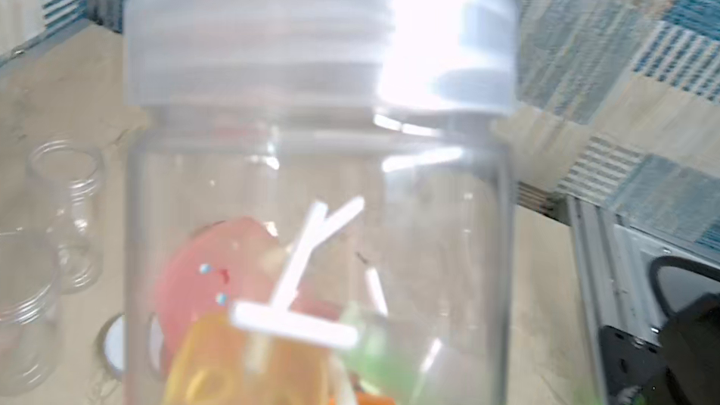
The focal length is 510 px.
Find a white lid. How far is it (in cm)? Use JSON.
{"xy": [287, 32], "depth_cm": 5.7}
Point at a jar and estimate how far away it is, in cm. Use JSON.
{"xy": [321, 79], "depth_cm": 5.7}
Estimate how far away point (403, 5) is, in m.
0.057
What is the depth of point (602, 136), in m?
0.624
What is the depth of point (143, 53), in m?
0.065
